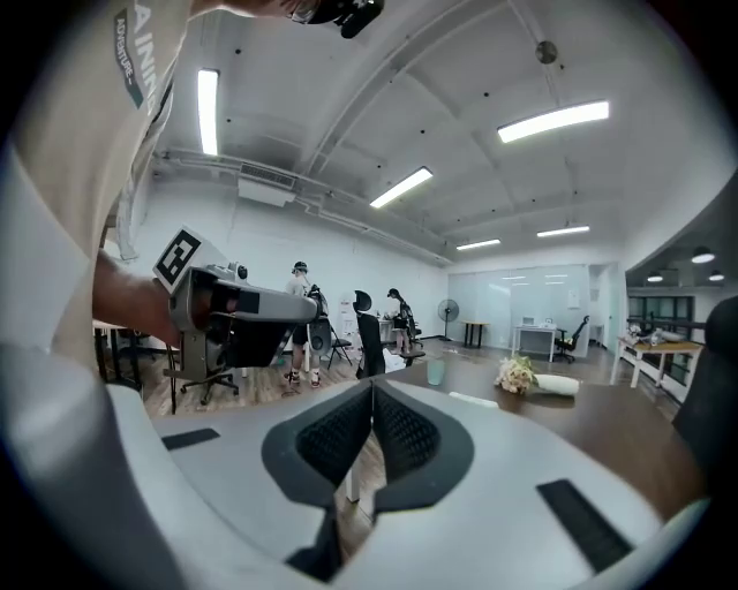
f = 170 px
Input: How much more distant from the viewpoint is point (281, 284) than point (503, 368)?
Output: By about 2.46 m.
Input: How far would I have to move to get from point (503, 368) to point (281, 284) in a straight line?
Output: roughly 3.48 m
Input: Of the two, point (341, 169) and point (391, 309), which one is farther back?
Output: Point (391, 309) lies farther out.
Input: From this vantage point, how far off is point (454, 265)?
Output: Point (454, 265) sits about 5.89 m away.
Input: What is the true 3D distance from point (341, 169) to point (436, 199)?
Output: Best guess: 2.36 m.
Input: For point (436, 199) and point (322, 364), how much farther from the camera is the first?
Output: My estimate is 1.01 m.
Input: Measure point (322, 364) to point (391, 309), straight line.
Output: Approximately 2.38 m.
